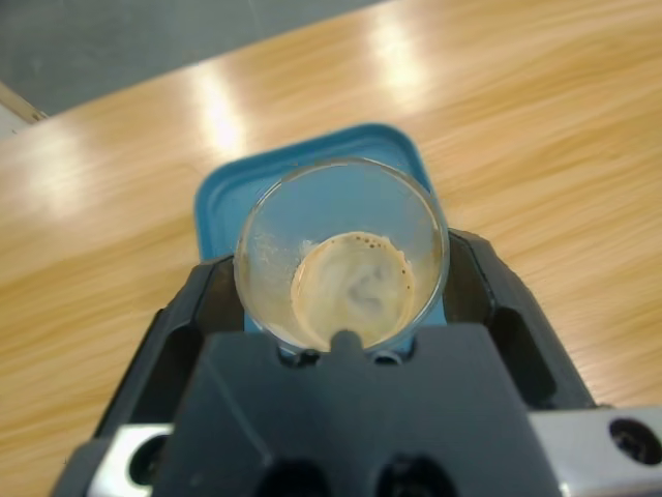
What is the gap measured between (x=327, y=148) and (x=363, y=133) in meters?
0.030

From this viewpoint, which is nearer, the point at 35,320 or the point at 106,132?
the point at 35,320

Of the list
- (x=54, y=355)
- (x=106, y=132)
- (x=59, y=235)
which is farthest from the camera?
(x=106, y=132)

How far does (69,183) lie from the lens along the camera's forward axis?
0.266 meters

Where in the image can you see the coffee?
[357, 290]

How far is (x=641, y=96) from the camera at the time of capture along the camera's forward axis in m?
0.228

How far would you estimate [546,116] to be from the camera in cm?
23.2

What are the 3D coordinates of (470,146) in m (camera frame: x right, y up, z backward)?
(0.100, 0.093, -0.233)

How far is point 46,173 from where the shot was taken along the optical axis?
27.3 centimetres

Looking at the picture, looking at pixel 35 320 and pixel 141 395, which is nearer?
pixel 141 395

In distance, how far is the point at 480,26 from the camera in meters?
0.262

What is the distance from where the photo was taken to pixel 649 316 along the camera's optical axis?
0.617ft

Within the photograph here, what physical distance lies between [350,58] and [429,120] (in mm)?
94

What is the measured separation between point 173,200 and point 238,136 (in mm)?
76

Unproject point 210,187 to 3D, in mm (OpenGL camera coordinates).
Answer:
(-101, 64, -242)

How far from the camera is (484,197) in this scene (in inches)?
8.69

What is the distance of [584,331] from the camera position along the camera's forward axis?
0.191 m
